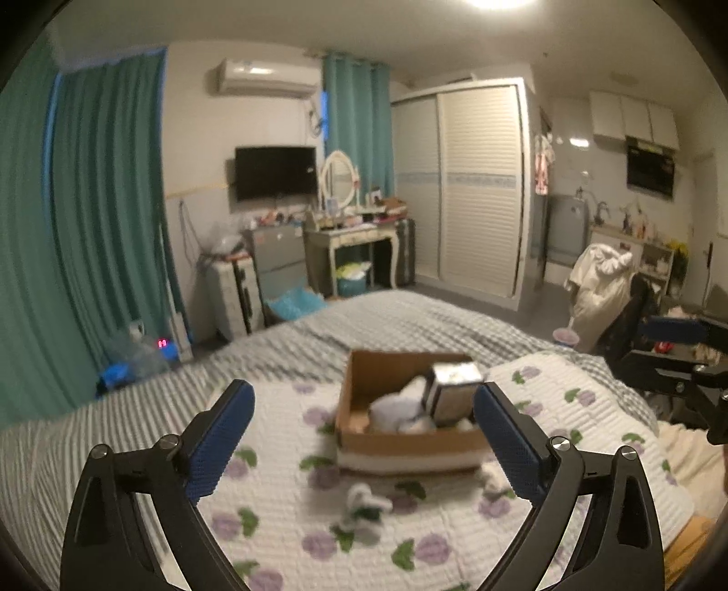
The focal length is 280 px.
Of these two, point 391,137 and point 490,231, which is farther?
point 391,137

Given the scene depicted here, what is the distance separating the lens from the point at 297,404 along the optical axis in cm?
47.5

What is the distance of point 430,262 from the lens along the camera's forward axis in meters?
2.830

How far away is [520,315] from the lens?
2153 millimetres

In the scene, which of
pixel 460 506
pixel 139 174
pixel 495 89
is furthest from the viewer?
pixel 495 89

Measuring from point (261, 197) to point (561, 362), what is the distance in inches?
86.04

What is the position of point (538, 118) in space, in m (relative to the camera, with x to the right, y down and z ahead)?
(1.695, -1.775, 1.816)

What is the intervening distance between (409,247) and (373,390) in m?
2.374

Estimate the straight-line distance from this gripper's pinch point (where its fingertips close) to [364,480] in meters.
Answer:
0.311

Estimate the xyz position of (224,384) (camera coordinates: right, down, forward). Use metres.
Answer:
(-0.273, 0.159, 0.500)

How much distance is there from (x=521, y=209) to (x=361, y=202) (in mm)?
1507

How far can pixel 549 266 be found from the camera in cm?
282.4

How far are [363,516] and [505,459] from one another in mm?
288

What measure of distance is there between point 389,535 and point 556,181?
3919 mm

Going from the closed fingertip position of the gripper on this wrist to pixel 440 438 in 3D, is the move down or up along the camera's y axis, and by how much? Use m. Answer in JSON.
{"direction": "down", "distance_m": 0.129}

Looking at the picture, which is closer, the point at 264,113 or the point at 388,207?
the point at 264,113

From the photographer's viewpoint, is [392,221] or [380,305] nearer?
[380,305]

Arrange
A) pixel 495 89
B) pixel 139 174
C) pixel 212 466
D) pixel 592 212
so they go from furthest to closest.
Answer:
pixel 592 212
pixel 495 89
pixel 139 174
pixel 212 466

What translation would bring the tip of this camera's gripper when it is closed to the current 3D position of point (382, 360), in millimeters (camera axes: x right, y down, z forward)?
(38, 60, 348)

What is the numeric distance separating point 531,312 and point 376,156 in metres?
2.142

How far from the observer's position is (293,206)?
2.233m

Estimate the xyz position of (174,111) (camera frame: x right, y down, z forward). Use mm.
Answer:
(-1360, -1421, 1339)

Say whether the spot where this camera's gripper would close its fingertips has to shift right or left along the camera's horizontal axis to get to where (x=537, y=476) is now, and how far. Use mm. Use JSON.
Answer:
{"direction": "right", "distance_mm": 51}

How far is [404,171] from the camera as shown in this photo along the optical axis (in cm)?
271.3

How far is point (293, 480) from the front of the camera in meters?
0.344

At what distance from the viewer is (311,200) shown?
232.9cm

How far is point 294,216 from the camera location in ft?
7.311
